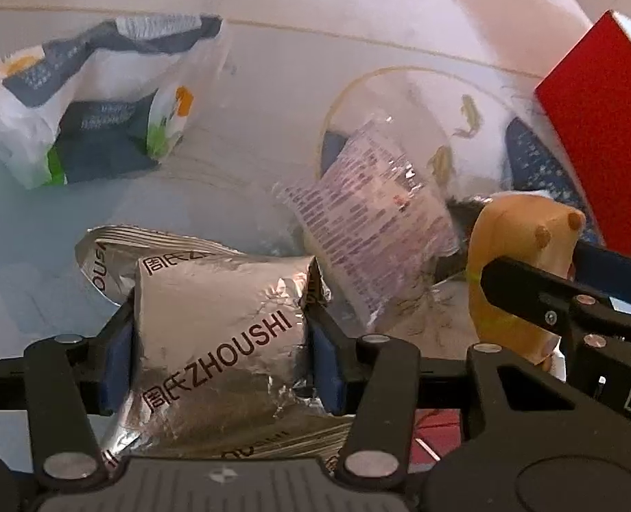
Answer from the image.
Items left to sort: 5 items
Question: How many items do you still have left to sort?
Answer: 5 items

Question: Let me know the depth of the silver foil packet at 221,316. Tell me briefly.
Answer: It's roughly 130 mm from the lens.

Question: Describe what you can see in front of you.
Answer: A shiny foil packet with dark lettering sits between black gripper fingers, above a pale surface with printed decorations. Around it are a clear packet with pinkish print, a white and dark wrapper with green and orange patches, and a small orange-tan figure-like object. Something bright red shows at the upper right edge.

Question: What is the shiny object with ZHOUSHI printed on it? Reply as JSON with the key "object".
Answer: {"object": "foil packet"}

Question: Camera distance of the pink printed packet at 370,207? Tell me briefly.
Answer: Roughly 212 mm from the viewpoint.

